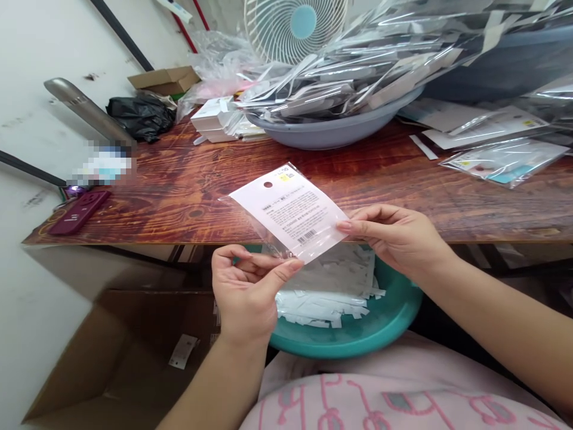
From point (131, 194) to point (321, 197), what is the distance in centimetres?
50.7

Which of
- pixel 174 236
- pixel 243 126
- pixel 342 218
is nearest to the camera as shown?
pixel 342 218

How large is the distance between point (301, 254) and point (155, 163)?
0.590m

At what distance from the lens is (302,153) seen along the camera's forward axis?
430mm

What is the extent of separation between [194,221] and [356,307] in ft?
1.188

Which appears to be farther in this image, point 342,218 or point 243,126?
point 243,126

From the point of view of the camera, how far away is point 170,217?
1.236 feet

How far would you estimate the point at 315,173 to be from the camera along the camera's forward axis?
38.1 cm

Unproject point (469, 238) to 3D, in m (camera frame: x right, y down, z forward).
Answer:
(0.236, 0.040, 0.256)

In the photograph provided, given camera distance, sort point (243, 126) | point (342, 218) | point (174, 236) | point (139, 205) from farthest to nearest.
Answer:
point (243, 126), point (139, 205), point (174, 236), point (342, 218)

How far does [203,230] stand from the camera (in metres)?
0.338

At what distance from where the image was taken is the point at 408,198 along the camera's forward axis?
307mm

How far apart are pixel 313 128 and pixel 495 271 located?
89.7 centimetres

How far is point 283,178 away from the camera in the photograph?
0.214m

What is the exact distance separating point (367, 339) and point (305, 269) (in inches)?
7.06

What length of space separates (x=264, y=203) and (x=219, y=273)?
0.109m

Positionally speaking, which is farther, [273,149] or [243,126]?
[243,126]

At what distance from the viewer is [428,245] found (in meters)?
0.186

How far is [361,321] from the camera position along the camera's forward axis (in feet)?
1.016

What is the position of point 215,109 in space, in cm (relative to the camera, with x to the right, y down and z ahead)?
(-19.0, -37.1, 48.4)

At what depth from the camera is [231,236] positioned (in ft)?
1.048

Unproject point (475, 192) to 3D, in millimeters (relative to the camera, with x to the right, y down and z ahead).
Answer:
(280, -44, 294)
